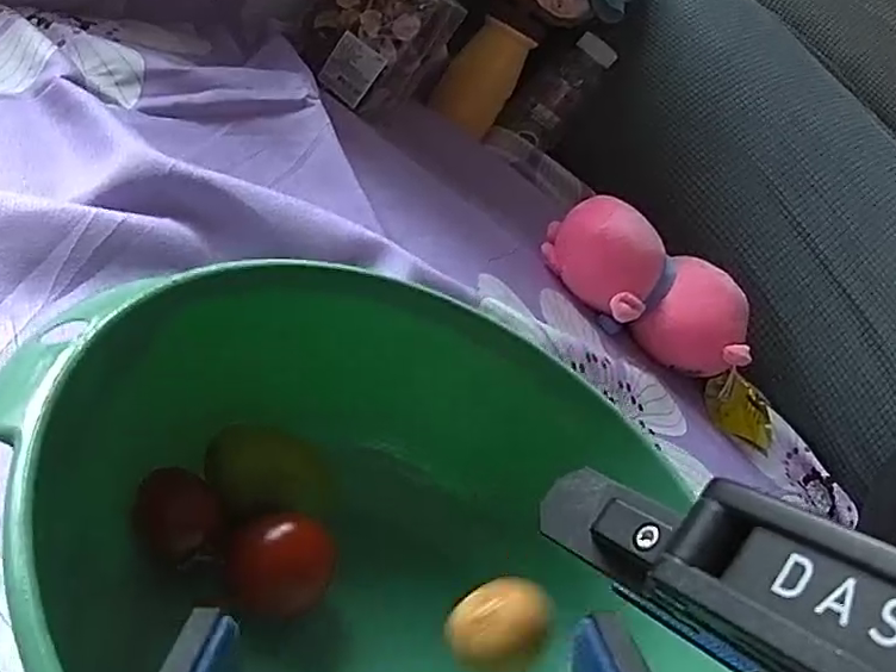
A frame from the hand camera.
**Would the claim 'the pink plush toy seen at (647, 298) sits to the left of the yellow-green fruit seen at (272, 468) from the camera's view' be a mistake?**
yes

**With y measured downward from the top of the image, whose center has the higher y number, the pink plush toy seen at (647, 298) or the yellow-green fruit seen at (272, 468)?**
the yellow-green fruit

**Would the NumPy slice img[:, img.shape[1] // 2:] include the pink plush toy seen at (647, 298)?**
yes

**Would the glossy red tomato-like fruit seen at (280, 564) lead if the glossy red tomato-like fruit seen at (280, 564) and the pink plush toy seen at (647, 298) got reeled in toward the camera together?**
yes

**Suppose you trimmed away the left half of the picture. Would most of the glossy red tomato-like fruit seen at (280, 564) remain?**
no

